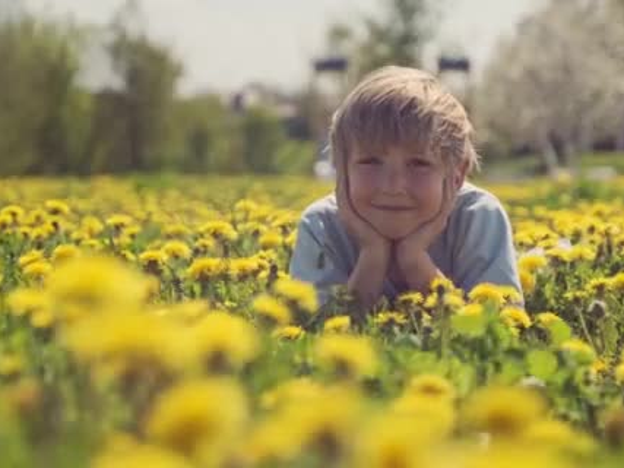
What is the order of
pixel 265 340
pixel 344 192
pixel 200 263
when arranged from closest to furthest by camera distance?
pixel 265 340
pixel 200 263
pixel 344 192

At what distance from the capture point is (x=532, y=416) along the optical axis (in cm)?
122

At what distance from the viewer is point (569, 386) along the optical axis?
88.1 inches

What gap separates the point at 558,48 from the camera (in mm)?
39286

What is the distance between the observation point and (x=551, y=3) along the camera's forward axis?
41570mm

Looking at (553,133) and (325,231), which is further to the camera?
(553,133)

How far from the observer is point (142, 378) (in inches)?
50.3

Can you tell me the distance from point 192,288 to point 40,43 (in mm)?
27849

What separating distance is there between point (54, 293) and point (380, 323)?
1.81 metres

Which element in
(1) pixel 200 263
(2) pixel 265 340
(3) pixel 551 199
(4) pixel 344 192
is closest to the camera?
(2) pixel 265 340

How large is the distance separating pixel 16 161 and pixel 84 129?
320 centimetres

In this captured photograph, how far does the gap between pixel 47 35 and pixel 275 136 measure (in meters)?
9.24

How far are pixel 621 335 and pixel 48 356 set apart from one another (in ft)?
7.07

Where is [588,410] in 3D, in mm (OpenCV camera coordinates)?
(568, 362, 2168)

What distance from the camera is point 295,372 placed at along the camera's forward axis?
208 centimetres

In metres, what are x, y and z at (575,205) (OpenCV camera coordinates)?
(2.14, -0.23, 8.59)

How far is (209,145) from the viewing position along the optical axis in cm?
3450

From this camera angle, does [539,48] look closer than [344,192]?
No

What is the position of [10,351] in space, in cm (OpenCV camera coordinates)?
(-56, 22, 195)

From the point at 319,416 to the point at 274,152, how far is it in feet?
119

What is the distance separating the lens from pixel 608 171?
101ft

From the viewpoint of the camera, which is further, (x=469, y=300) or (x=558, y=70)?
(x=558, y=70)

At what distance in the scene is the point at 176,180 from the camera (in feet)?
48.2
